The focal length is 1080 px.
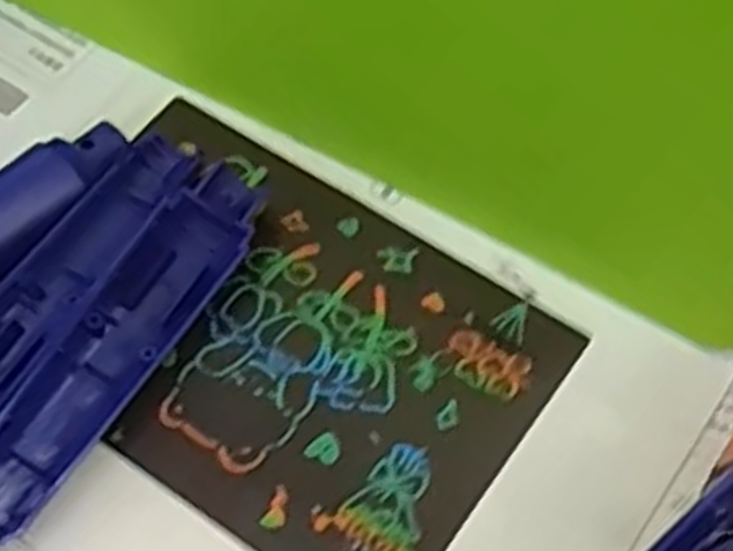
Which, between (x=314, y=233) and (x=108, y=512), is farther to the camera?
(x=314, y=233)

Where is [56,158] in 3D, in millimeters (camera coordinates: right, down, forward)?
(-128, -48, 452)

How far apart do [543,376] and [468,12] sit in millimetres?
265

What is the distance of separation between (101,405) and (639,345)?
0.208 metres

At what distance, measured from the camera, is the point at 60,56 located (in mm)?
493

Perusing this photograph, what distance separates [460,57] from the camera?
2.024 ft

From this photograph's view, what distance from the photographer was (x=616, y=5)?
2.081 ft

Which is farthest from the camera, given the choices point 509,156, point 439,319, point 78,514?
point 509,156

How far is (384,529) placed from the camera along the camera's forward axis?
385 millimetres

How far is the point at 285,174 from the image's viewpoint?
465mm

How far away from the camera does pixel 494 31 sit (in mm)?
617

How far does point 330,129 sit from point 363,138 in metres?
0.023

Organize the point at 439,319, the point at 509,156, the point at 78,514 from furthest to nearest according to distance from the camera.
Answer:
the point at 509,156 > the point at 439,319 > the point at 78,514

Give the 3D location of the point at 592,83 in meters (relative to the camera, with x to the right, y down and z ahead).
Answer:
(0.137, -0.116, 0.655)

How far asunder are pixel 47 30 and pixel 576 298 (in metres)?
0.270

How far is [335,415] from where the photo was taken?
0.408 meters

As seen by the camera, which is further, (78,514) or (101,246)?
(101,246)

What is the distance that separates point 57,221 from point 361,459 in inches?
6.20

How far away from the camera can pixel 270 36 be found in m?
0.548

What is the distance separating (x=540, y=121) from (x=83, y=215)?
31.5 cm

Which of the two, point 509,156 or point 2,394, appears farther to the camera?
point 509,156

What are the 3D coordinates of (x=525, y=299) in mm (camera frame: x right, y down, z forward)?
(64, 10, 431)

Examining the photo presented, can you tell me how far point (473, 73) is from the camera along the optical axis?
2.052 ft
